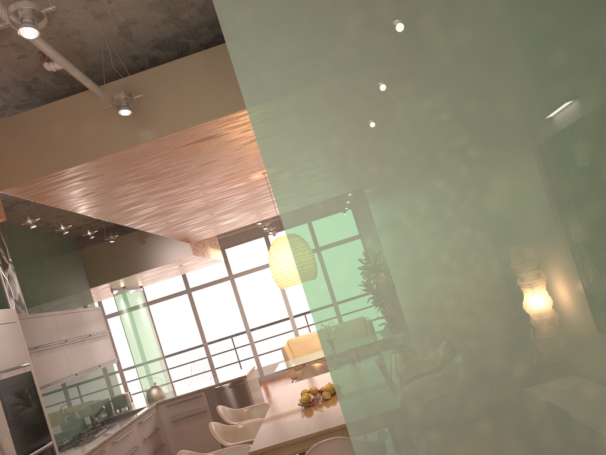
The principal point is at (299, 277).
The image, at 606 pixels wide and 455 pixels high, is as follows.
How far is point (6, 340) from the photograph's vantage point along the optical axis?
161 inches

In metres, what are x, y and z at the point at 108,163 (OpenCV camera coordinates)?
(-1.16, -0.70, 3.17)

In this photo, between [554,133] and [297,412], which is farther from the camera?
[297,412]

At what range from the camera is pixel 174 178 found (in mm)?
3930

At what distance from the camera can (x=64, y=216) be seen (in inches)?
247

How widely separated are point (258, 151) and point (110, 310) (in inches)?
357

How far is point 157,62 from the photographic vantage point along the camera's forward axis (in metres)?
3.39

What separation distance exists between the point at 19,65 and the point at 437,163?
8.10 ft

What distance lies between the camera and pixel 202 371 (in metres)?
11.8

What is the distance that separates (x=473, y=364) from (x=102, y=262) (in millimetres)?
6505

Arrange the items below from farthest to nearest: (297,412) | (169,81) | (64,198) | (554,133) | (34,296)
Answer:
(34,296)
(297,412)
(64,198)
(169,81)
(554,133)

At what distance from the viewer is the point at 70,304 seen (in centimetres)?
672

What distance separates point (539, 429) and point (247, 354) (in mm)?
10118

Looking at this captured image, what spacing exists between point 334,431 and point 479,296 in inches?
70.5

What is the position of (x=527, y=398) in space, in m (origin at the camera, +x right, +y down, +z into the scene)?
(0.82, 0.43, 1.87)

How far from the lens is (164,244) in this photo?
734 centimetres

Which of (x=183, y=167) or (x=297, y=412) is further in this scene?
(x=297, y=412)

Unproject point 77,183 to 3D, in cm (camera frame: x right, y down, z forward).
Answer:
(-142, -61, 336)

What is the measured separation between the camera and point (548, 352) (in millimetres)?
1864

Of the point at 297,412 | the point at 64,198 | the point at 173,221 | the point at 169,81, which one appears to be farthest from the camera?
the point at 173,221

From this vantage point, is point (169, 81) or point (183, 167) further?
point (183, 167)

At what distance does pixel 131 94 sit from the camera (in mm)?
2844

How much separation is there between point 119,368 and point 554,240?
11.4 metres
